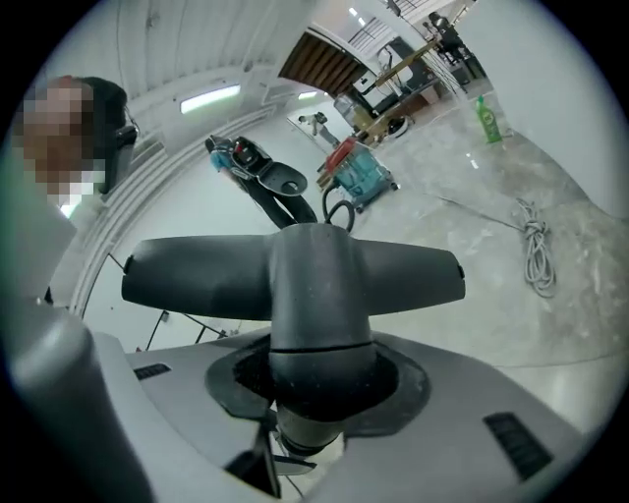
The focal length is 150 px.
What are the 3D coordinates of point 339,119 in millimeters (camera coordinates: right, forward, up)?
(733, 4017, 4585)

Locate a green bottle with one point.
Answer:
(486,118)

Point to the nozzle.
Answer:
(294,271)

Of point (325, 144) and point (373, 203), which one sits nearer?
point (373, 203)

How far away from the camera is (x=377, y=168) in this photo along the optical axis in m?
0.86

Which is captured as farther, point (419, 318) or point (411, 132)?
point (411, 132)

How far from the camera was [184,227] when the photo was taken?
81.53 inches

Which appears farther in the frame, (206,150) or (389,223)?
(206,150)

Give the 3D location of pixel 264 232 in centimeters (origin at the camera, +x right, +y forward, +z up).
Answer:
(-105.2, 283.0, 42.4)

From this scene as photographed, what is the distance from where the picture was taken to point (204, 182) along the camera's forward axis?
2.30 metres

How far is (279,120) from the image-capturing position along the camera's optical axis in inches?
131.82

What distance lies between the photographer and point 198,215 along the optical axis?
221.0 centimetres

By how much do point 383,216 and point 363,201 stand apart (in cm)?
25.4

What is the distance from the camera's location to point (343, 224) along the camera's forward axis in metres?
1.12

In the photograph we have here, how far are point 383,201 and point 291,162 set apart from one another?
3.42 meters

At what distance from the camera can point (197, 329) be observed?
1.58 meters

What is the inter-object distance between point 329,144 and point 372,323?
17.085ft

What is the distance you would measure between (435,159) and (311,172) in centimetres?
358.2

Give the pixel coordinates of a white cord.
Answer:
(536, 250)

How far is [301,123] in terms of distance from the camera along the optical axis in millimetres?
3648
